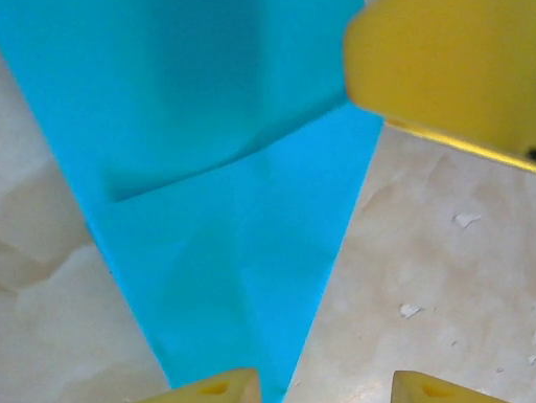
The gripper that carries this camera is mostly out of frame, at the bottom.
- What's the horizontal offset of the paper @ x=226, y=196 from the tool tip in this view? Answer in inches.
= 1.3 to the left
- Going 1.7 inches along the direction the fingers point: short of the paper @ x=226, y=196 still? Write 1 for yes and 0 for no.
= 1
